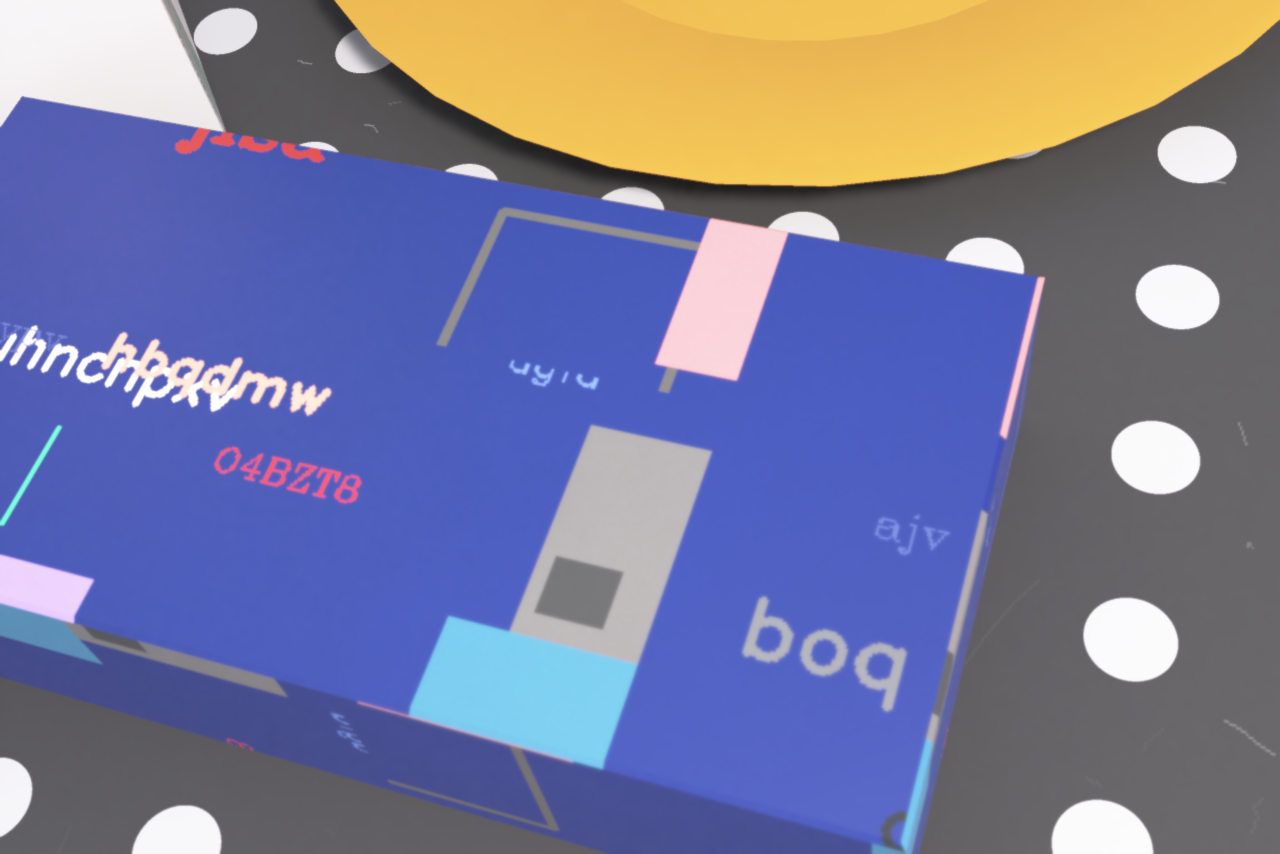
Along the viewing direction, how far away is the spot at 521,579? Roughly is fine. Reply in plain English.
213 millimetres, roughly.
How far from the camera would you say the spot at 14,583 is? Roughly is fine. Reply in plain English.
The spot at 14,583 sits about 222 millimetres away.
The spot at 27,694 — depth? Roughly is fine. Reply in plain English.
Maybe 256 millimetres.
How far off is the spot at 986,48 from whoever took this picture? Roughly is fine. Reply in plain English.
Maybe 295 millimetres.
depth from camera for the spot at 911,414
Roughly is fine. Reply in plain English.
It's about 220 millimetres away.
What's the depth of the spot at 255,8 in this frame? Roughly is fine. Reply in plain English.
It's about 339 millimetres away.
